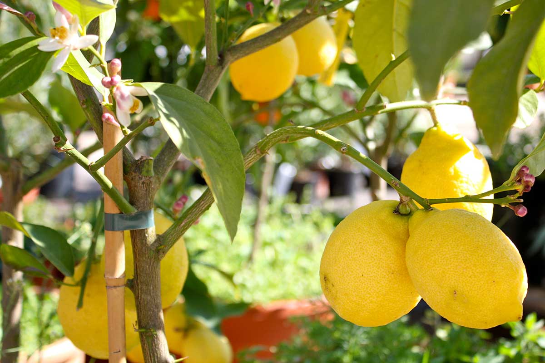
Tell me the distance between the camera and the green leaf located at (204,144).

44.3 centimetres

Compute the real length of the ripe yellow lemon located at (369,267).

7.8 centimetres

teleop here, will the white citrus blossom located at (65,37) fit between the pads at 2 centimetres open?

no

